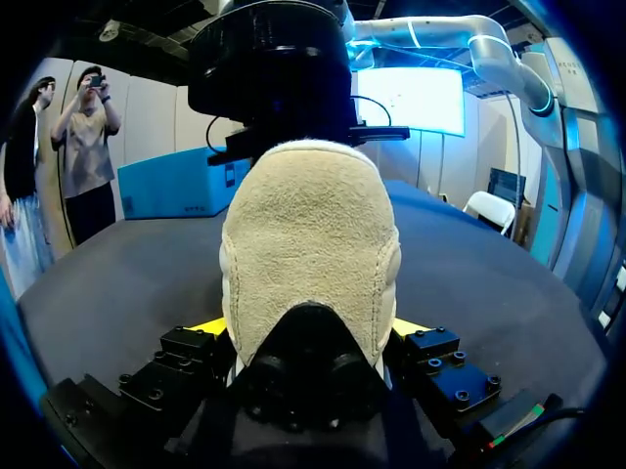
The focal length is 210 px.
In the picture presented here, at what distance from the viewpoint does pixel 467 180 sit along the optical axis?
1.876 m

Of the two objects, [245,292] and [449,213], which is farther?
[449,213]

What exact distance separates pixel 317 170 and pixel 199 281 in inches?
7.01

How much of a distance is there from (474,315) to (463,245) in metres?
0.180

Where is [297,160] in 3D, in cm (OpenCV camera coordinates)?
(-0.5, -2.8, 7.0)

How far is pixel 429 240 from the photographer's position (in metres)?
0.291

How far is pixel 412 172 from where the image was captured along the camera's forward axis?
6.563 feet

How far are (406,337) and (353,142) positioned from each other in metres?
0.115

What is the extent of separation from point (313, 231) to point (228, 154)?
9.1 cm

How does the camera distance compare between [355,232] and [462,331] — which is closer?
[355,232]

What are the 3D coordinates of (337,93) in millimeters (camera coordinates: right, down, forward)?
(15, -81, 94)

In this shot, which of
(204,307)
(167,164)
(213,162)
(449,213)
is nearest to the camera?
(213,162)

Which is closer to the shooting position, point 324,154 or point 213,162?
point 324,154

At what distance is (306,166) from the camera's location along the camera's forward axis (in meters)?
0.070

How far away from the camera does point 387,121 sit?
1.649 metres

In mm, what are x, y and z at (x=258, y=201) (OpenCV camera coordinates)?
(-19, -14, 73)

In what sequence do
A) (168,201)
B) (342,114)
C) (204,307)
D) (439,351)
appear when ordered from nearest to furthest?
1. (439,351)
2. (342,114)
3. (204,307)
4. (168,201)

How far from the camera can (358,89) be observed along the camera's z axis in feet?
5.504

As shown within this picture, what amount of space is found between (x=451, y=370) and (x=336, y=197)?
81 millimetres

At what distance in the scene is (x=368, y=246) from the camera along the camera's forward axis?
7.4 centimetres

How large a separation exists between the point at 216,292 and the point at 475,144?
9.175 feet

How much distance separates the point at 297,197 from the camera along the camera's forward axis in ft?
0.233

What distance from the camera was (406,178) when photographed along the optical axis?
2039mm
